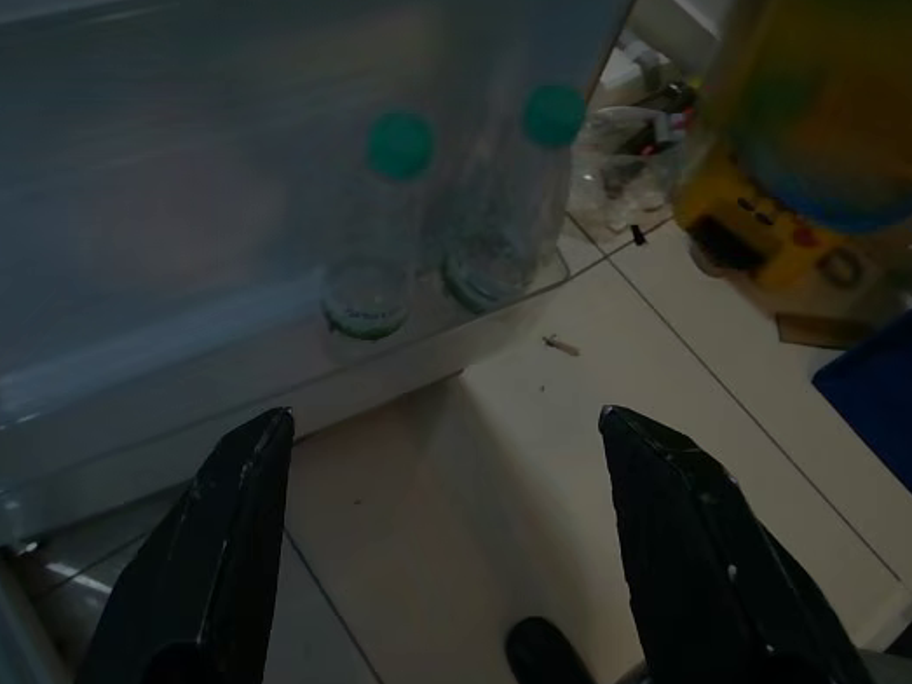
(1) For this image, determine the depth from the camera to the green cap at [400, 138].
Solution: around 0.306 m
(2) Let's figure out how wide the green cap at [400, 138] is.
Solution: around 0.028 m
